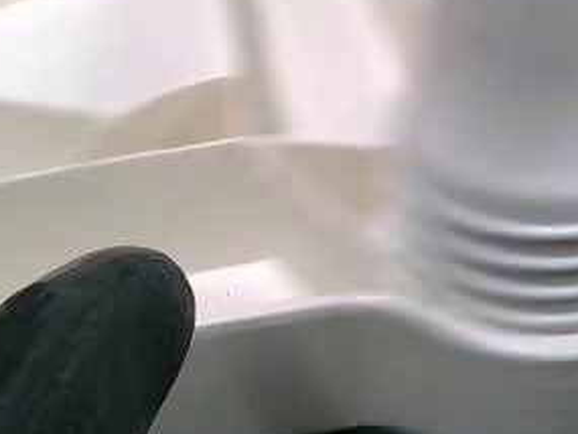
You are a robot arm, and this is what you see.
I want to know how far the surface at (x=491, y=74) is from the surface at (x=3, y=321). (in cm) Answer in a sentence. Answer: The distance is about 6.4 centimeters.
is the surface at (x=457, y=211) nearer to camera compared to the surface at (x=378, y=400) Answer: yes
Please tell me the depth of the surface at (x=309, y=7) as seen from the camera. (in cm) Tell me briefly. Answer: Somewhere near 25.9 centimeters.
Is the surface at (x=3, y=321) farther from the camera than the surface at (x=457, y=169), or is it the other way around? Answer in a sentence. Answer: The more distant is the surface at (x=457, y=169).
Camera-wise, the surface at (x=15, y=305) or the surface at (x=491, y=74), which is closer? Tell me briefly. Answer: The surface at (x=15, y=305), I think.
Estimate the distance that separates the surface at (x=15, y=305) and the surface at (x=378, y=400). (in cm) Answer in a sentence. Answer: It comes to 7.5 centimeters.
